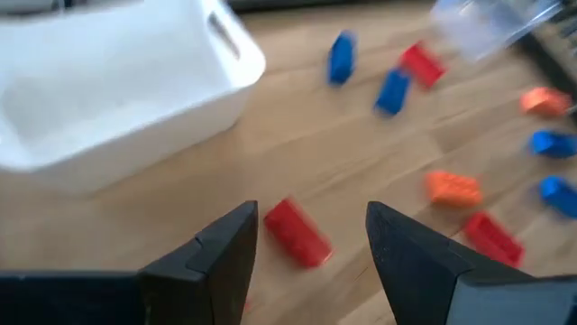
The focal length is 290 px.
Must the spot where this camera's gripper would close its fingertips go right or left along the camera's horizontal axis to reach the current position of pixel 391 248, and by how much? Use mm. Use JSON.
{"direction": "right", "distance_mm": 20}

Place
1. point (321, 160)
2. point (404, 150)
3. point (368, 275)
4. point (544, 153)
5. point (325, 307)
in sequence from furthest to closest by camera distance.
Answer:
point (544, 153)
point (404, 150)
point (321, 160)
point (368, 275)
point (325, 307)

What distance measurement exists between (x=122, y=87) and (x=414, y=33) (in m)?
0.45

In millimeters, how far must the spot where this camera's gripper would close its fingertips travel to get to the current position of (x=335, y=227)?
204

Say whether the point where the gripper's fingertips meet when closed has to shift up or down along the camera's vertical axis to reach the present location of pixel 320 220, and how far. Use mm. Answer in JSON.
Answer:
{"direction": "down", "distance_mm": 39}

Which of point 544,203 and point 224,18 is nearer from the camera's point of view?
point 224,18

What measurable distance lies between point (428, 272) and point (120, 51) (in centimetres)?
33.6

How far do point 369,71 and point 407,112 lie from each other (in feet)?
0.26

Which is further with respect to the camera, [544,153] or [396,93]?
[544,153]

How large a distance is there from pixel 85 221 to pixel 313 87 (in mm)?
280

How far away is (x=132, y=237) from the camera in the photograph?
249 mm

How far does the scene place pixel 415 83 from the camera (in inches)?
17.12

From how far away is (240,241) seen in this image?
0.260 feet

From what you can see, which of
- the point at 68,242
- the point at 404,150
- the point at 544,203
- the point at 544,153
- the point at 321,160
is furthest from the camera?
the point at 544,153

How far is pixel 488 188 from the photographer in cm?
39.3

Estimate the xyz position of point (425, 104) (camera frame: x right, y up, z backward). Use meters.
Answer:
(0.197, 0.088, -0.423)

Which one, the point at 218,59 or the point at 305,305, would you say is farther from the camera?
the point at 218,59

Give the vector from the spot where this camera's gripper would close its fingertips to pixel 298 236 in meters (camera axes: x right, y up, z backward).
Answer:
(-0.003, -0.042, -0.144)

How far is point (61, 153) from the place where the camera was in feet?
0.80

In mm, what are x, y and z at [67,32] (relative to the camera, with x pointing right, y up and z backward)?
(-193, 115, -249)

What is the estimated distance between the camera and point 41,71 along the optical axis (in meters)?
0.24

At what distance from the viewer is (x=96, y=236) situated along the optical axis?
0.791ft

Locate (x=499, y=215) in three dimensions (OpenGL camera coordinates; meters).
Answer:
(0.273, -0.066, -0.379)

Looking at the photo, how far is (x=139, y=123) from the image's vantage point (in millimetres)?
280

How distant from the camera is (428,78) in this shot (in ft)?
1.42

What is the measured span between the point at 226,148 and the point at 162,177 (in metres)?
0.07
